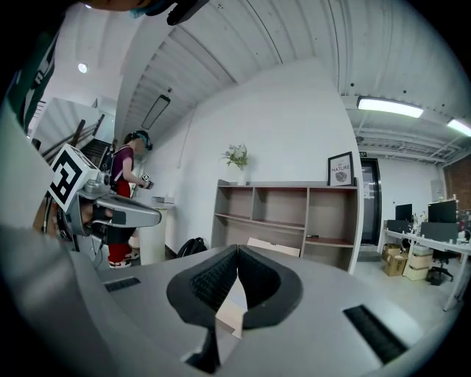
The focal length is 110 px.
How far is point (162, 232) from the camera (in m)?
1.077
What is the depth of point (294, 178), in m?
0.698
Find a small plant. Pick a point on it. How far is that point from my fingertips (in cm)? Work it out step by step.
Where the fingertips would meet: at (230, 241), depth ~ 10.7 cm
Small plant: at (236, 154), depth ~ 78.9 cm
Ahead = object depth - fingertip depth = 78.9 - 10.7 = 68.2 cm
Right of the fingertips ~ -0.2 cm
Down from the fingertips ~ -30.8 cm
Straight-line distance = sqrt(ahead**2 + right**2 + down**2) = sqrt(68.2**2 + (-0.2)**2 + (-30.8)**2) = 74.8 cm
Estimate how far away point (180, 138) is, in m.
1.797
